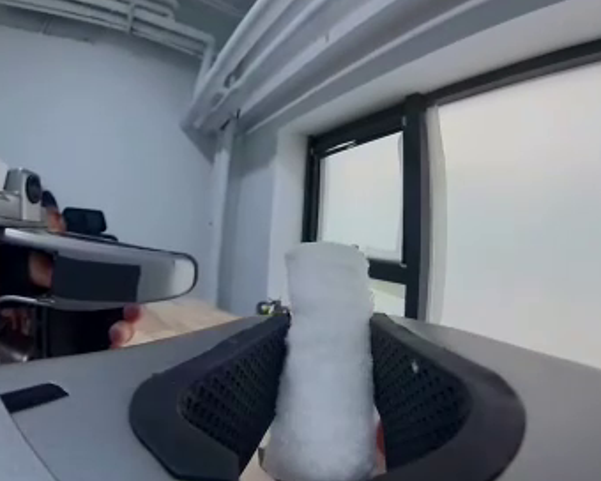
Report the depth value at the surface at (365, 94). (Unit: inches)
45.7 in
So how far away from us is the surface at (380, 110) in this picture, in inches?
52.5 in
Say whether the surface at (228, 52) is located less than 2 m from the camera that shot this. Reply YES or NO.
YES
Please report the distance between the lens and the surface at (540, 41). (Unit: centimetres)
54.7 cm
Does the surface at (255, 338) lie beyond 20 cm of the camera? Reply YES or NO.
NO
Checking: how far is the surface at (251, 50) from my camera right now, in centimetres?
134.1 cm
